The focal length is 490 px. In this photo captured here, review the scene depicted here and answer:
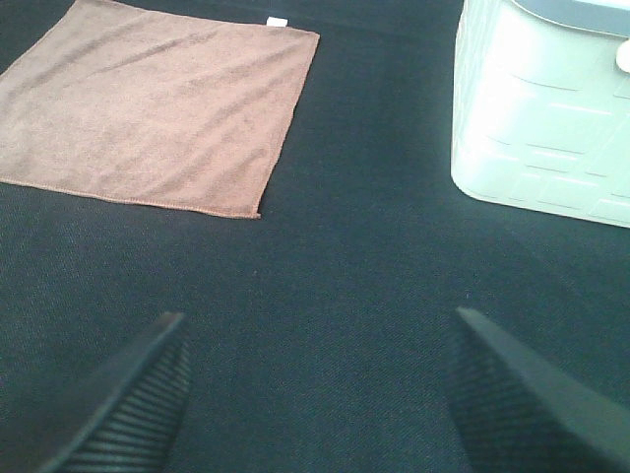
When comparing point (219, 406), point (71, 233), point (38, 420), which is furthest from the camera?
point (71, 233)

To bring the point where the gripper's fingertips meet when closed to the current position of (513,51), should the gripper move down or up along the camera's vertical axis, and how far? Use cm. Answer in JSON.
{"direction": "up", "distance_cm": 14.8}

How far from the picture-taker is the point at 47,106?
0.508 meters

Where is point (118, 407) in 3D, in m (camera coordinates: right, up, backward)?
(-0.032, -0.030, -0.080)

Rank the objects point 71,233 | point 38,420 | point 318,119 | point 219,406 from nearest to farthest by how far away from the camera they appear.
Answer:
point 38,420
point 219,406
point 71,233
point 318,119

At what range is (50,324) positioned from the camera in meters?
0.362

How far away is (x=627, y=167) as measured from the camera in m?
0.392

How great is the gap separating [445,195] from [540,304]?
5.02 inches

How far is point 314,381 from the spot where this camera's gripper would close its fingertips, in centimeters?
24.2

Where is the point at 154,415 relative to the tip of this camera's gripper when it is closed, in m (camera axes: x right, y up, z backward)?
(-0.031, -0.006, 0.025)

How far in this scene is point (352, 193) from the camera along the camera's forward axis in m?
0.461

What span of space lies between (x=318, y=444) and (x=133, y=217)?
9.54 inches

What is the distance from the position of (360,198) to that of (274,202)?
0.264 ft

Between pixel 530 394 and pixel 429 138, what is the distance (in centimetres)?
45.6

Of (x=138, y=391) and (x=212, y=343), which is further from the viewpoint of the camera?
(x=212, y=343)

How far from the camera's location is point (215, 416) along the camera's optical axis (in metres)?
0.329

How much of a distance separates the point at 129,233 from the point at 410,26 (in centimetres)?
44.9

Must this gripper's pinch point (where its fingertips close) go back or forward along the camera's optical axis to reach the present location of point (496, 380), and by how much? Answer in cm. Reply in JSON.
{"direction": "back", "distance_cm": 2.7}

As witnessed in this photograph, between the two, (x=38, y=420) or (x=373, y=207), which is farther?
(x=373, y=207)

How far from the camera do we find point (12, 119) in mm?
493

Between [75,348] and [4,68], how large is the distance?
359 mm

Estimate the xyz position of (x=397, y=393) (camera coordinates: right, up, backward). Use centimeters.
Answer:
(5.7, -12.2, -34.7)

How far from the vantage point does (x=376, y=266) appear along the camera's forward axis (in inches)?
16.20

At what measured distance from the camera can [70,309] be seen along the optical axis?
37.1cm

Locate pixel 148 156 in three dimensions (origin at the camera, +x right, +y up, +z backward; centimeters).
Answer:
(-16.1, 6.1, -47.5)

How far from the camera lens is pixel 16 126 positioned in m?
0.487

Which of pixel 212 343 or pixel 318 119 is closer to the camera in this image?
pixel 212 343
